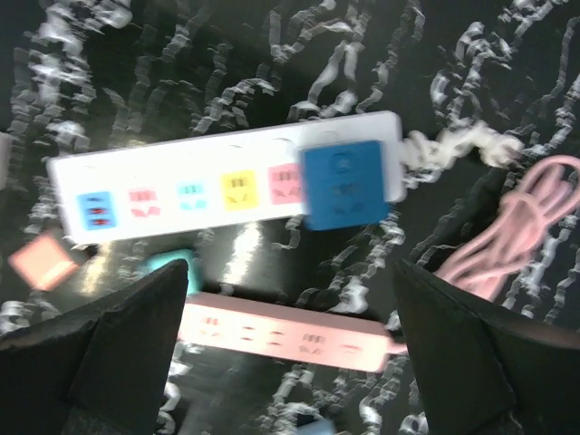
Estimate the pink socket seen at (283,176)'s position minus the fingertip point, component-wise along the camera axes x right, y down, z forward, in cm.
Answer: -0.7, -5.9, 16.3
